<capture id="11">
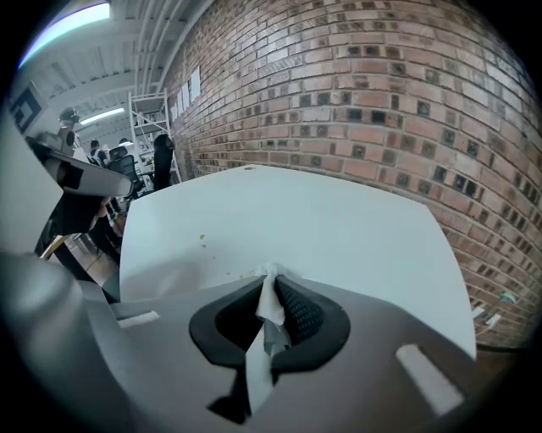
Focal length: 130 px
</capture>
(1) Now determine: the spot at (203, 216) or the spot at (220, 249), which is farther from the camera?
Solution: The farther one is the spot at (203, 216).
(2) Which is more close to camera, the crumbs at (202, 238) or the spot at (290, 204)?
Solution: I'd say the crumbs at (202, 238).
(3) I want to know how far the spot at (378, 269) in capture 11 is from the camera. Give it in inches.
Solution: Its depth is about 4.7 inches.
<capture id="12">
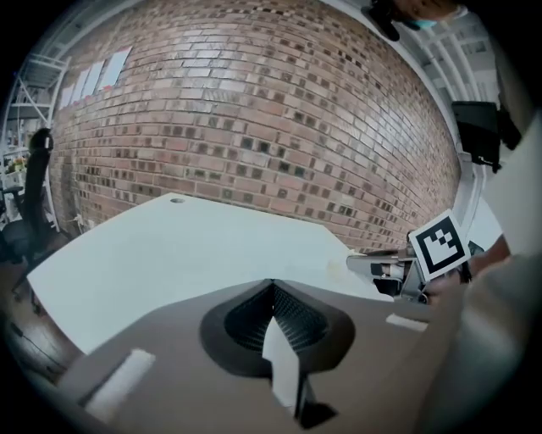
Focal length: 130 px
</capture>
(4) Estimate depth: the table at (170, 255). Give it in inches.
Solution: Estimated at 8.1 inches.
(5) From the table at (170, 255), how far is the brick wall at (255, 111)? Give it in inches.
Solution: Looks like 23.4 inches.
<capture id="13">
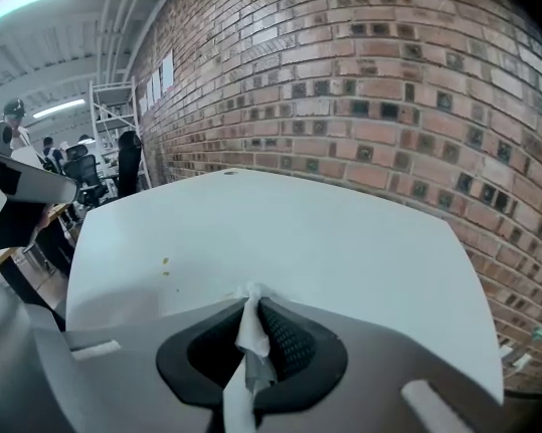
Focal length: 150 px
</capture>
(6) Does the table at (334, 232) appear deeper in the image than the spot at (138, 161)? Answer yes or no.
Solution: no
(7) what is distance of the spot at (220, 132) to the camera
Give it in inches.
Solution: Estimated at 26.2 inches.
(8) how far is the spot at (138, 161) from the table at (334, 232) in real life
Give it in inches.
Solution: I get 69.9 inches.
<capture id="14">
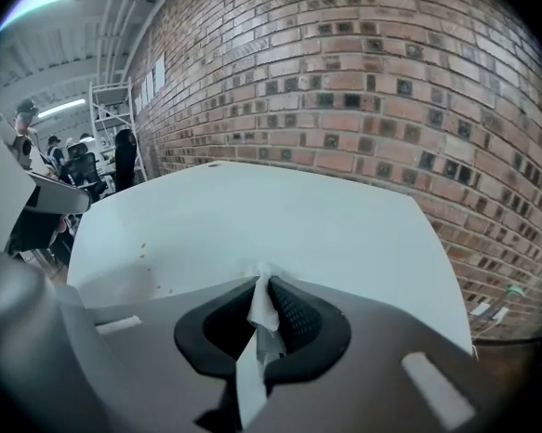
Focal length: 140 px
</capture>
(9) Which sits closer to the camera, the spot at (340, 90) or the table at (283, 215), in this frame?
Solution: The table at (283, 215) is closest.
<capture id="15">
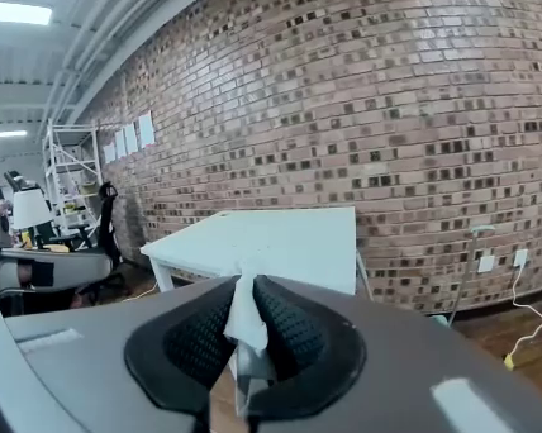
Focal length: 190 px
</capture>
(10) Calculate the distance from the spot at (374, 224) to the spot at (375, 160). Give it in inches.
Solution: Best guess: 12.2 inches.
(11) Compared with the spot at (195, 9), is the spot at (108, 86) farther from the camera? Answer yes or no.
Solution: yes
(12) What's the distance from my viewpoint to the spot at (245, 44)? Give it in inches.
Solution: The spot at (245, 44) sits about 32.7 inches away.
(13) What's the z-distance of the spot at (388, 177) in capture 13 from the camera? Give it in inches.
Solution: Roughly 14.1 inches from the viewpoint.
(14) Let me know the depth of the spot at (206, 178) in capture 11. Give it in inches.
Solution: Its depth is about 18.4 inches.
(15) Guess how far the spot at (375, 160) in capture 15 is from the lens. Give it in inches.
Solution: Around 31.8 inches.
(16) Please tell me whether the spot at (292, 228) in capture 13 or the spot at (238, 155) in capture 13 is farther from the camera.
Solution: It's the spot at (238, 155) in capture 13.
